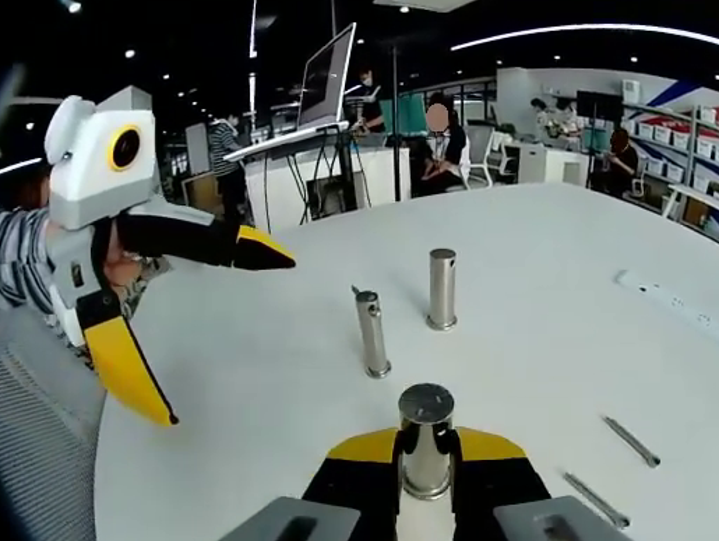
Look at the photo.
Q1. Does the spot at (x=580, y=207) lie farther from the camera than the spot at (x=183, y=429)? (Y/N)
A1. Y.

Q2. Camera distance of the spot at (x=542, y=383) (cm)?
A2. 16.2cm.

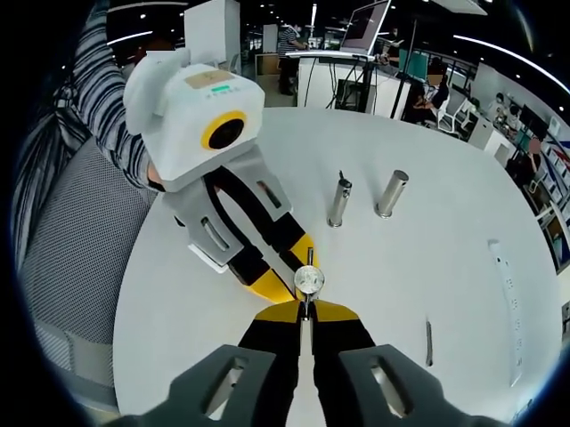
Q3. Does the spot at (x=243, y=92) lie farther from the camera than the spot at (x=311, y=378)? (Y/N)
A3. N.

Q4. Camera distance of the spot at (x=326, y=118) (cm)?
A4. 41.6cm.

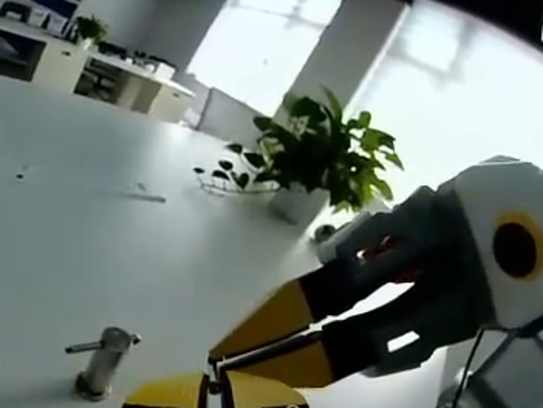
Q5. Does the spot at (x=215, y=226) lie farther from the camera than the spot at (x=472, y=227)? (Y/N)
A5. Y.

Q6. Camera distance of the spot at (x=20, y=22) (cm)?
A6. 307.8cm.

